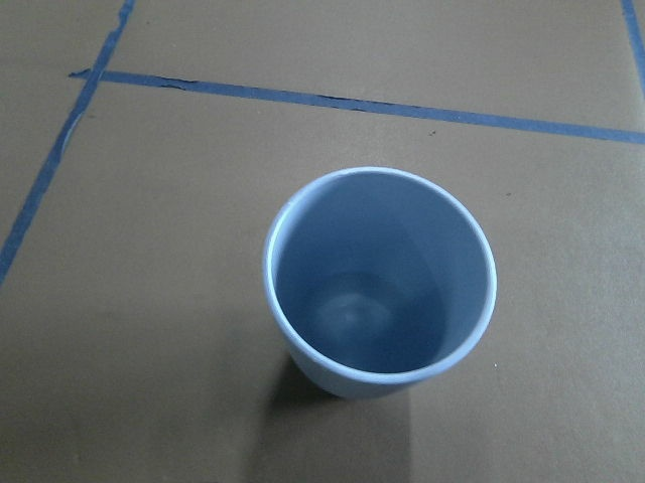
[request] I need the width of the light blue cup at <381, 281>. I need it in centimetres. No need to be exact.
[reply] Approx. 8 centimetres.
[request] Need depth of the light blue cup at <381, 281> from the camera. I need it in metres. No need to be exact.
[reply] Approx. 0.24 metres.
